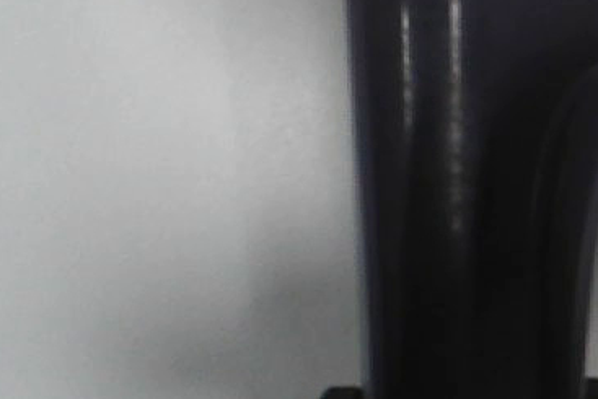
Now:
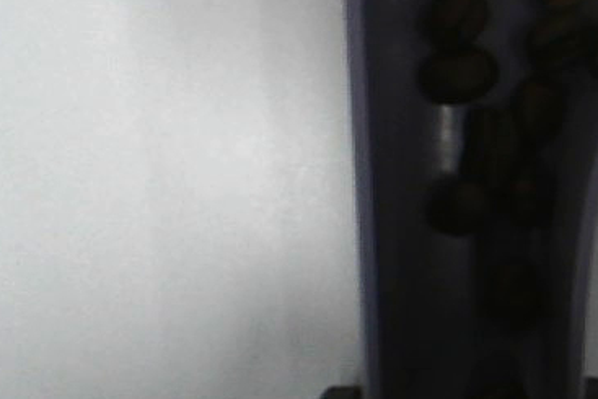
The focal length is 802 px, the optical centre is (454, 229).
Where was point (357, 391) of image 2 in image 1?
on the gripper
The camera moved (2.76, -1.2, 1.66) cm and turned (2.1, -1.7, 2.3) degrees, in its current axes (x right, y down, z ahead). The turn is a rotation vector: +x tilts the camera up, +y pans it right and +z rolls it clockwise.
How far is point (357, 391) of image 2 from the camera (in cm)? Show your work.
Same point in image 1: it moves with the camera, so can't triangulate
Depth: about 11.5 cm
